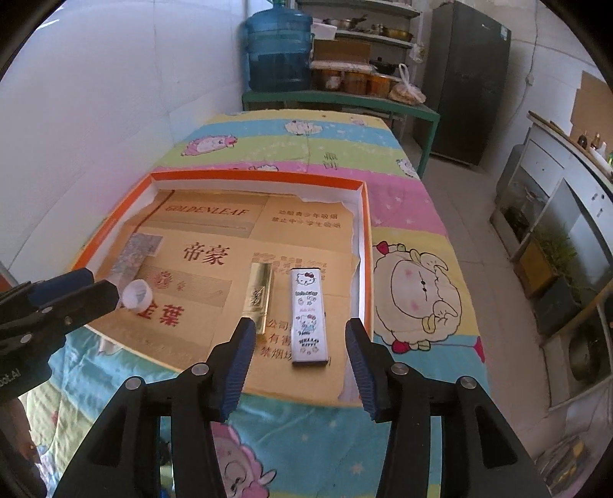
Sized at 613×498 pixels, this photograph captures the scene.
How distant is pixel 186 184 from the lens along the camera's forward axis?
286mm

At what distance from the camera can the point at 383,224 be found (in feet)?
0.846

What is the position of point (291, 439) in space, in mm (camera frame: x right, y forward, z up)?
(-7, 123, -116)

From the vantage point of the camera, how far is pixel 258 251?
217 mm

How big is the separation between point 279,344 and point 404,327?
0.101 m

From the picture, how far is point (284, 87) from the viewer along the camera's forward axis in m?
0.747

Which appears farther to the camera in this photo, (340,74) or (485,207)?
(485,207)

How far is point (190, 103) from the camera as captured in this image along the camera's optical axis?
18.06 inches

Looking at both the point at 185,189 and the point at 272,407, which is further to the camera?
the point at 185,189

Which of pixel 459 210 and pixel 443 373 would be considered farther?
pixel 459 210

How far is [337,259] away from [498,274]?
112.6 centimetres

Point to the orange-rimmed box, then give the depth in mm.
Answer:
[366, 245], 200 mm

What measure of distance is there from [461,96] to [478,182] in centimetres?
72.0

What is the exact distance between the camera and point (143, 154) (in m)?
0.351

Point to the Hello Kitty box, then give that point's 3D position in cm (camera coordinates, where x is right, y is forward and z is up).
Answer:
[309,315], at (0.5, 16.9, -3.9)

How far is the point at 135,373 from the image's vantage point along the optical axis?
14.0 centimetres

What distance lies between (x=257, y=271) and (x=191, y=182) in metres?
0.189

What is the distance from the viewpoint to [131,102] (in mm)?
270

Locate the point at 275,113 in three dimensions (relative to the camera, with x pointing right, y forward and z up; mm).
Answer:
(-73, 554, 407)

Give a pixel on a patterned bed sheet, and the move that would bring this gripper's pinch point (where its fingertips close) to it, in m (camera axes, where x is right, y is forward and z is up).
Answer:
(414,290), offset (0.102, 0.071, 0.010)
